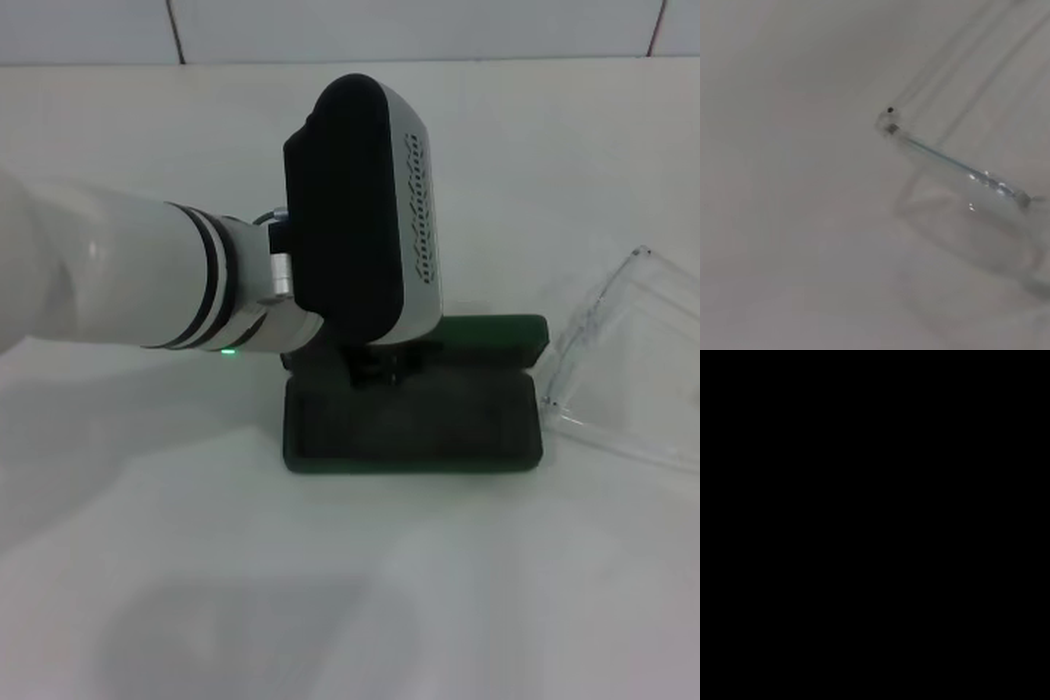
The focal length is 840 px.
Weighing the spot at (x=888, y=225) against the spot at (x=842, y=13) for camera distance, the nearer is the spot at (x=888, y=225).
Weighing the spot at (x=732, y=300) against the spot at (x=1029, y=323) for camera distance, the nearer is the spot at (x=1029, y=323).
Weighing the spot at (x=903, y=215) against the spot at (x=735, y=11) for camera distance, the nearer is the spot at (x=903, y=215).
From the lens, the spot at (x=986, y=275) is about 11.4 inches away.
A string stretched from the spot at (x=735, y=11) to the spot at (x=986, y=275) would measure 8.5 inches.
